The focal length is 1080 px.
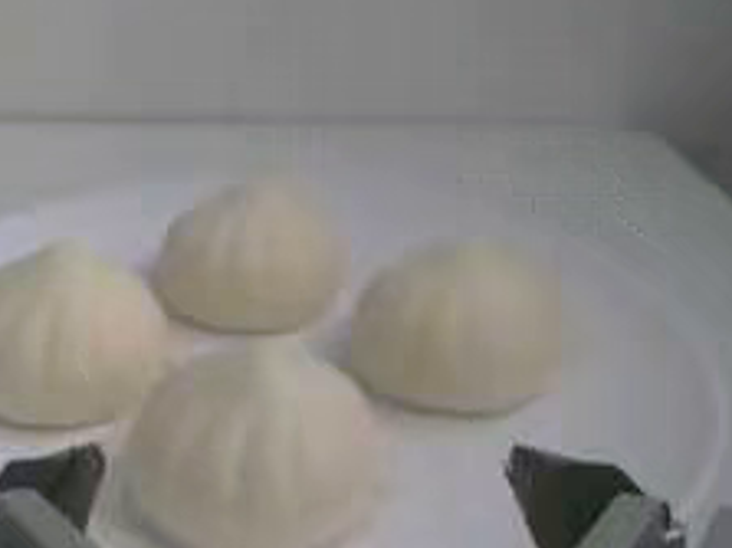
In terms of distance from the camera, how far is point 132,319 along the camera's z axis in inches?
14.87

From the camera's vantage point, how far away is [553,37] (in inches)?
28.40

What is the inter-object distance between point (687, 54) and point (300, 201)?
0.390m

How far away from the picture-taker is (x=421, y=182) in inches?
24.73

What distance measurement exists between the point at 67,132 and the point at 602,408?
42.2 cm

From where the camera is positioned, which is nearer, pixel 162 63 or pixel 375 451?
pixel 375 451

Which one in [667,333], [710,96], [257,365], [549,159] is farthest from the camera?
[710,96]

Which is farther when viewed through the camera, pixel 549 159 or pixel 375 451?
pixel 549 159

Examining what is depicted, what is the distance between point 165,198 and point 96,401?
6.32 inches

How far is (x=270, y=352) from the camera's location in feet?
1.051

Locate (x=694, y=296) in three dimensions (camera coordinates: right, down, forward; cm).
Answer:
(15.2, 1.0, 52.1)

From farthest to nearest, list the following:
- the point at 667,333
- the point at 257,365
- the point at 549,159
the point at 549,159 → the point at 667,333 → the point at 257,365

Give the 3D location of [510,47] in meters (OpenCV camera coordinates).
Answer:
(0.094, -0.151, 0.721)

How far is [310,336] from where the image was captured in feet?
1.497

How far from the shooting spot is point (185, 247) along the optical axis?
0.449 meters

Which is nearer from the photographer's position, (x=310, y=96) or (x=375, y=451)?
(x=375, y=451)

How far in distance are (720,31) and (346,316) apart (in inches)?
15.87

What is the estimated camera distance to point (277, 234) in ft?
1.452

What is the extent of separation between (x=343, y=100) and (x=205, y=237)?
0.978 ft

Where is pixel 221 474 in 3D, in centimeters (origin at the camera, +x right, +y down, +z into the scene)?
(-4.1, 5.6, 30.2)

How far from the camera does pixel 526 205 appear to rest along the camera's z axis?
61.3 cm

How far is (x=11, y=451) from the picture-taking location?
0.359 metres

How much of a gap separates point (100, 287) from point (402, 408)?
4.74 inches
